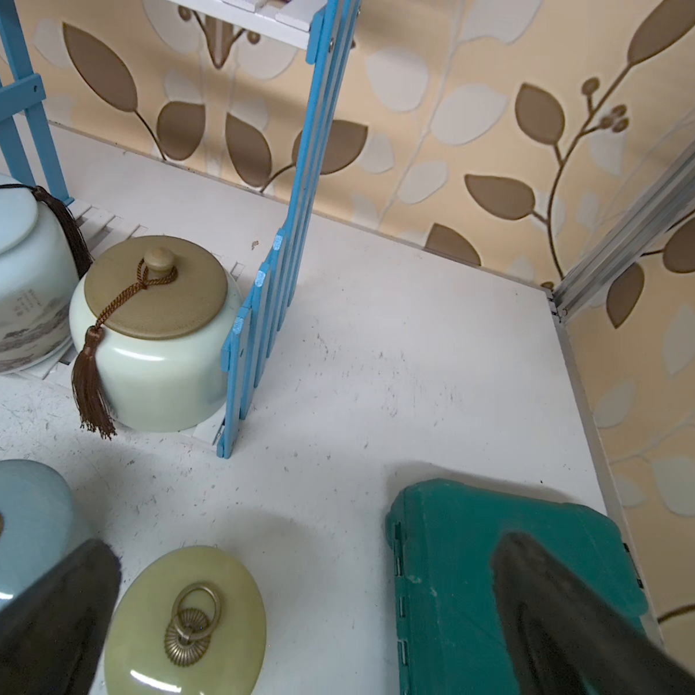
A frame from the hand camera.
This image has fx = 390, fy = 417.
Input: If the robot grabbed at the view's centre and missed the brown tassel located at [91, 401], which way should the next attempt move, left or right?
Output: left
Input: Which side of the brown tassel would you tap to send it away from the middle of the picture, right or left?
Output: right
